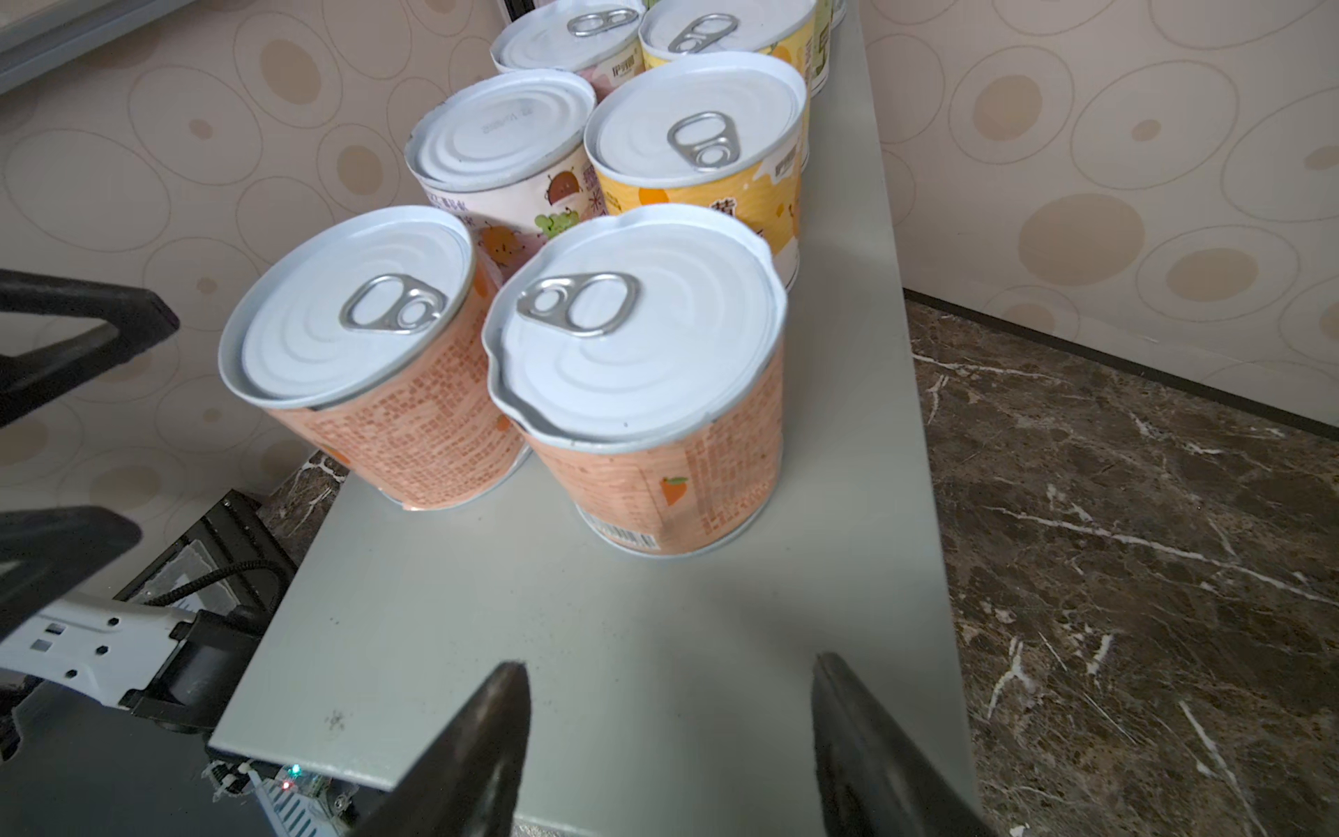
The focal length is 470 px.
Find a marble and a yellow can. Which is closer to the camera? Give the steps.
Marble: at (1141, 513), depth ≈ 44.6 cm
Yellow can: at (694, 134), depth ≈ 15.5 cm
Compare the depths: 15.5 < 44.6
Closer: yellow can
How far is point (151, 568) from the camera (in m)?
0.612
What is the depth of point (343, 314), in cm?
13.5
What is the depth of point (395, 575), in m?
0.156
